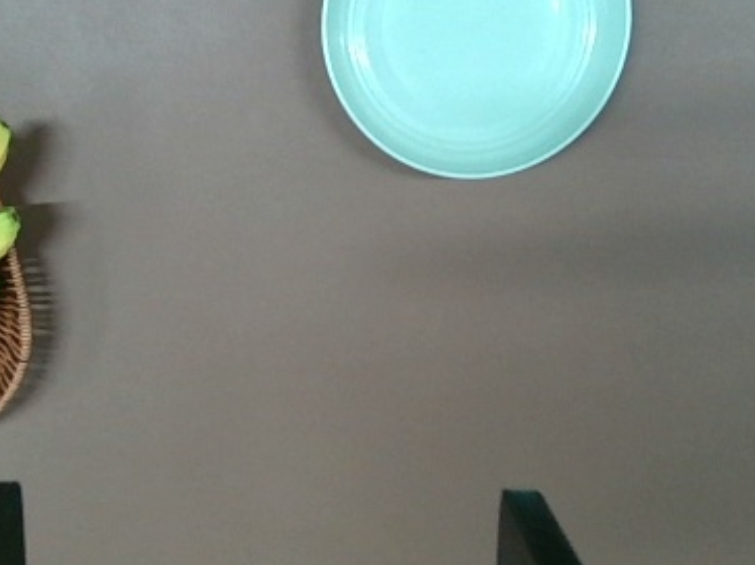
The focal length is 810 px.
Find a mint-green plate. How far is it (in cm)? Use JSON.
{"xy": [476, 21], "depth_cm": 53.8}
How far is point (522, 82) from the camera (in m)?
0.544
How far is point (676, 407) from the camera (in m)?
0.596
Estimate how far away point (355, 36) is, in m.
0.539
